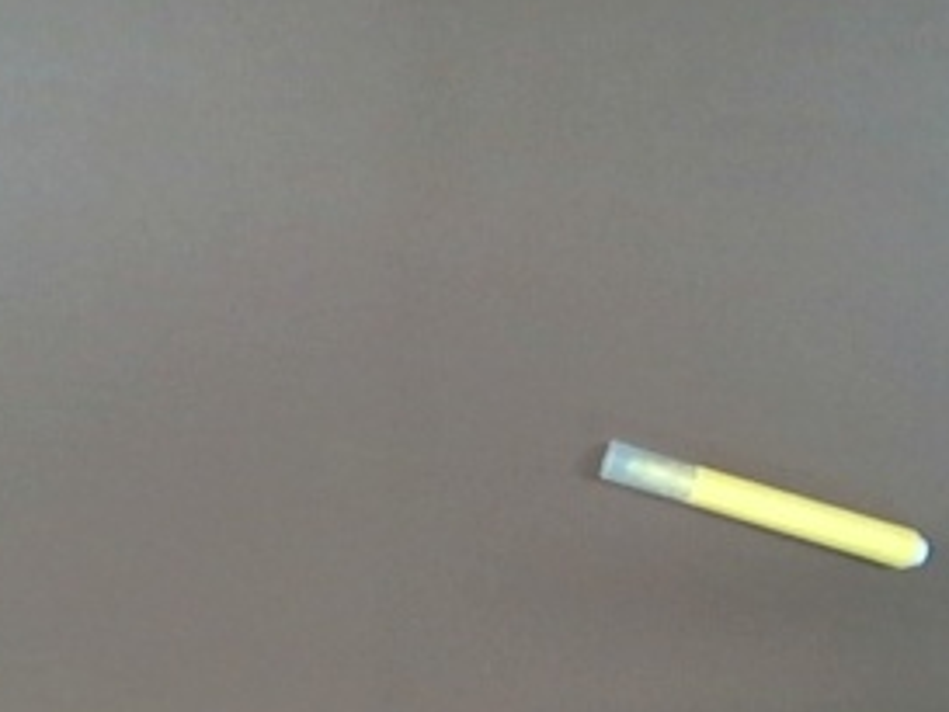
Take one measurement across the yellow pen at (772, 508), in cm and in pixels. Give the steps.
Real size ≈ 13.2 cm
Edge pixels: (607, 458), (926, 555)
Size in pixels = sqrt((926 - 607)^2 + (555 - 458)^2) = 333 px
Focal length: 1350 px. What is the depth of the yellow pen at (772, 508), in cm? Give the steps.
Depth = focal length * real size / size in pixels = 1350 * 13.2 / 333 = 53.5 cm
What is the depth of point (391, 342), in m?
0.525
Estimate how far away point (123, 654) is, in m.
0.553
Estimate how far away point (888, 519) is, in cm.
53.3
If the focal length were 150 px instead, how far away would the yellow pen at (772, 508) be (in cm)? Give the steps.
Depth = focal length * real size / size in pixels = 150 * 13.2 / 333 = 5.9 cm
